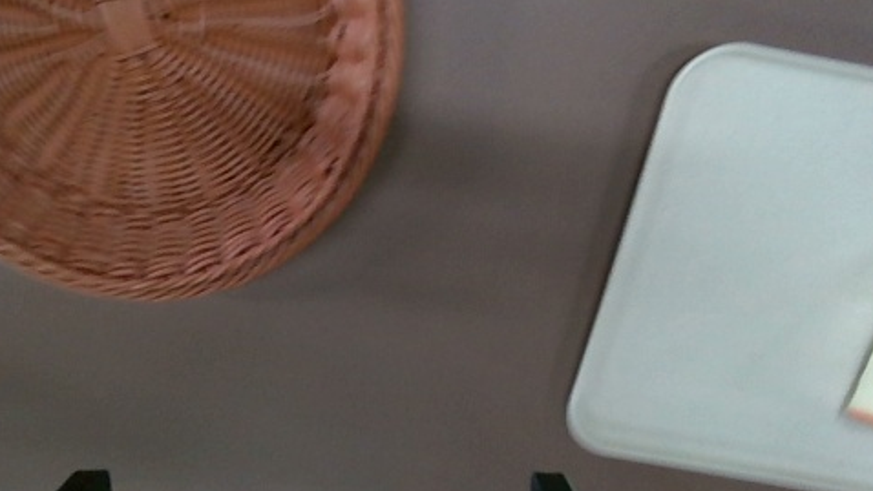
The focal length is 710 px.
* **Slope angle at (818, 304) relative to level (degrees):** 0
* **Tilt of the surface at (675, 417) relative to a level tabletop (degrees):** 0
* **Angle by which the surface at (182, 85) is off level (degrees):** 1
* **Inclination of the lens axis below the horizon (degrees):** 70
